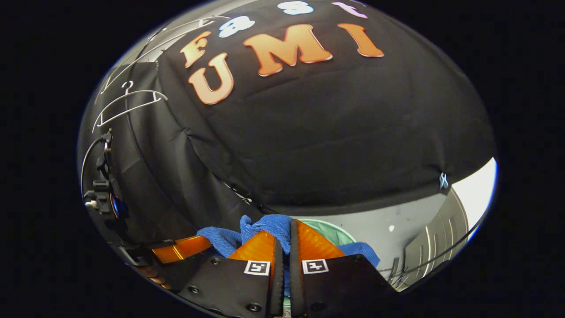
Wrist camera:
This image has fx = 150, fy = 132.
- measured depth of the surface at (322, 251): 83 millimeters
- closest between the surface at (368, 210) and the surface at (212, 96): the surface at (212, 96)
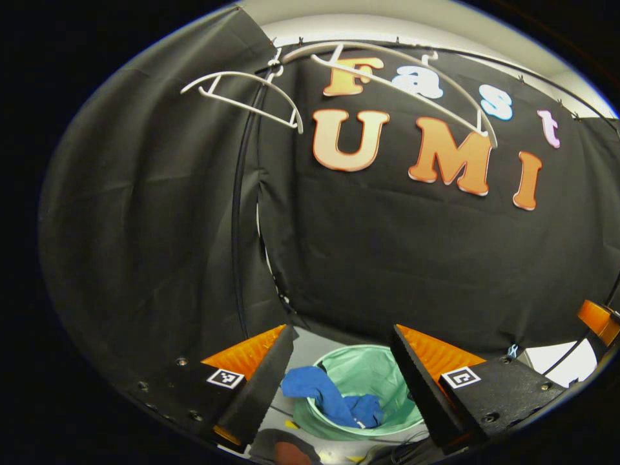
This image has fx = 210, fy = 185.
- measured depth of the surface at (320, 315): 1059 millimeters
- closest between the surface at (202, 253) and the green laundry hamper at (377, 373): the green laundry hamper at (377, 373)
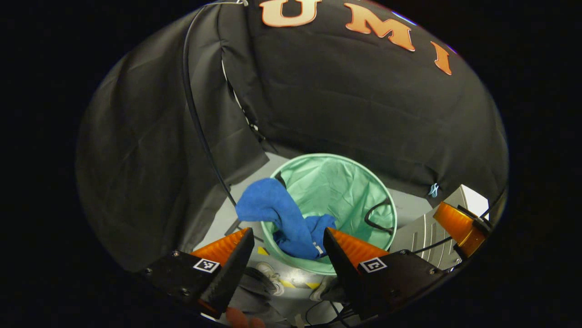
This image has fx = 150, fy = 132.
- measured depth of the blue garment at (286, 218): 279 millimeters
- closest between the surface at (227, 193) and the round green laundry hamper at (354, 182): the round green laundry hamper at (354, 182)
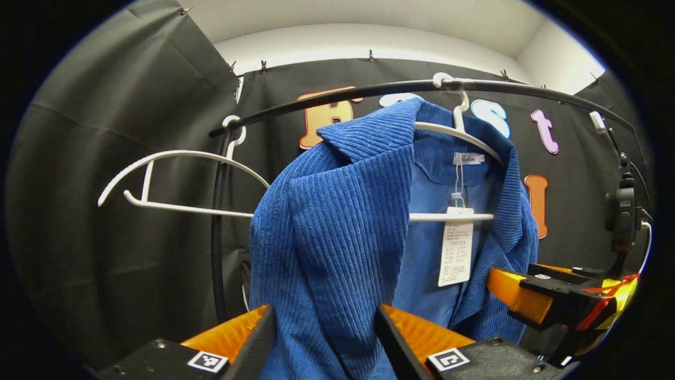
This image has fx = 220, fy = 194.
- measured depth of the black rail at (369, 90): 243 millimeters
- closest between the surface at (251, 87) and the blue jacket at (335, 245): the blue jacket at (335, 245)
